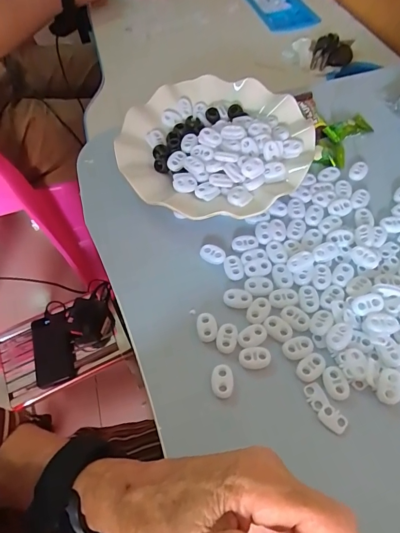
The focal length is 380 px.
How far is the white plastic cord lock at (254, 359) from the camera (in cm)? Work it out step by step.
Endpoints: (238, 358), (271, 358)
Physical size ≈ 2.3 cm
Size in the image = 271 - 238 = 33 px
Depth = focal length × physical size / size in the image = 380 × 2.3 / 33 = 26.5 cm
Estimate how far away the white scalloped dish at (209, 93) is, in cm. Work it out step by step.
Endpoints: (113, 147), (314, 147)
Physical size ≈ 19.0 cm
Size in the image = 314 - 113 = 201 px
Depth = focal length × physical size / size in the image = 380 × 19.0 / 201 = 35.9 cm
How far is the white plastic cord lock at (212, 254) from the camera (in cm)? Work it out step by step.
Endpoints: (199, 254), (225, 254)
Physical size ≈ 2.1 cm
Size in the image = 225 - 199 = 26 px
Depth = focal length × physical size / size in the image = 380 × 2.1 / 26 = 30.7 cm
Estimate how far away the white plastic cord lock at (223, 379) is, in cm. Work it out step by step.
Endpoints: (222, 364), (222, 399)
Physical size ≈ 2.4 cm
Size in the image = 399 - 364 = 35 px
Depth = focal length × physical size / size in the image = 380 × 2.4 / 35 = 26.1 cm
